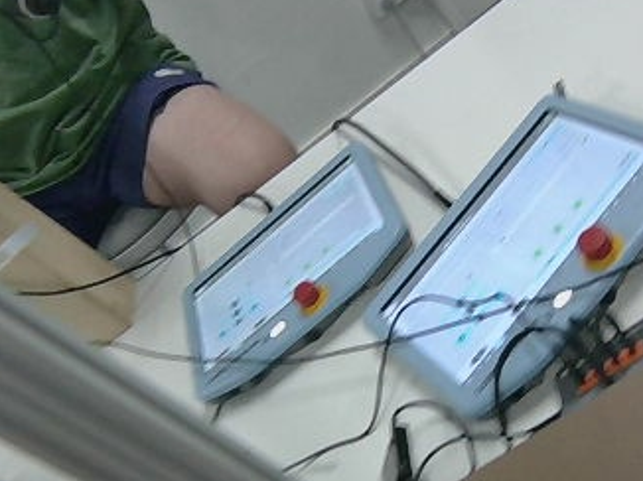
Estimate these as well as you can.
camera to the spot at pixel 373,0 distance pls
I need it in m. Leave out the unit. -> 2.387
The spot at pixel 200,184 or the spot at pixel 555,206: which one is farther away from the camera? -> spot at pixel 200,184
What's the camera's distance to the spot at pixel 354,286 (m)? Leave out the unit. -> 0.939
